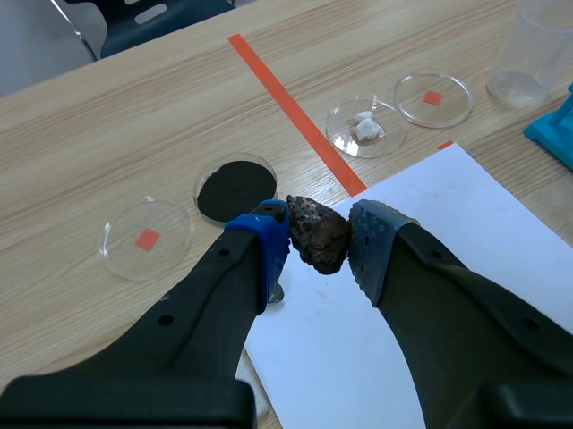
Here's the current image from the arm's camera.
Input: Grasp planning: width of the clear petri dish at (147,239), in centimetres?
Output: Around 9.2 cm, I'd say.
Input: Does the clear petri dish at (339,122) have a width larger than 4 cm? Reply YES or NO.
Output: YES.
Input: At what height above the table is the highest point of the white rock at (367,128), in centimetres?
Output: Its top is 1.5 cm up.
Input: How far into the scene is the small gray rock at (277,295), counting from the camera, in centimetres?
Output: Looks like 30.1 cm.
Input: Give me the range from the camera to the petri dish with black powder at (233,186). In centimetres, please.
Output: Maybe 37.3 cm.
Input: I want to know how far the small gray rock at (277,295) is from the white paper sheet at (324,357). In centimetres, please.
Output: They're about 6.4 cm apart.
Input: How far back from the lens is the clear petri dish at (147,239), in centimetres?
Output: I'd say 35.1 cm.
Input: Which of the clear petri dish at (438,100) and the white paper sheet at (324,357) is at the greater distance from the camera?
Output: The clear petri dish lies farther out.
